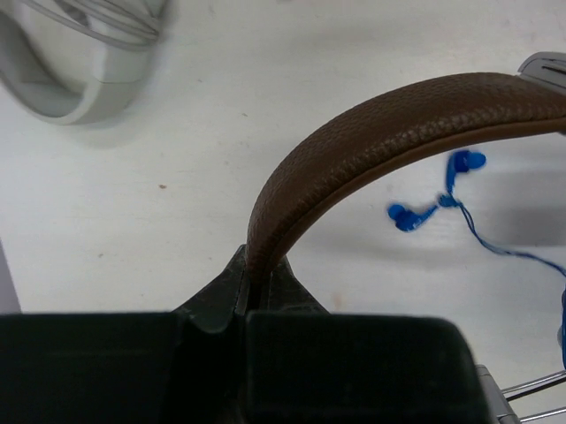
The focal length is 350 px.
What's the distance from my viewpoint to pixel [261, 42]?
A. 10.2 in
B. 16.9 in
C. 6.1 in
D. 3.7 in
A
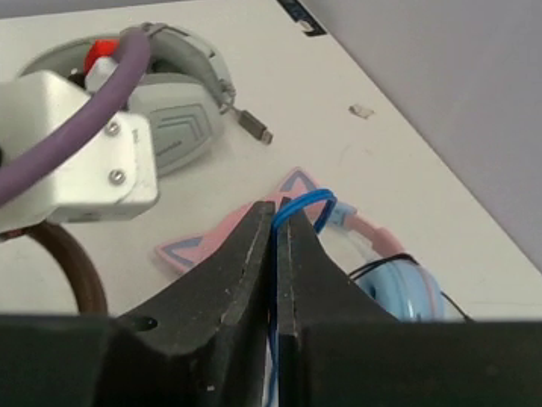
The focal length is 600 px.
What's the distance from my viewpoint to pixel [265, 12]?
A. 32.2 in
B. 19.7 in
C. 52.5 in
A
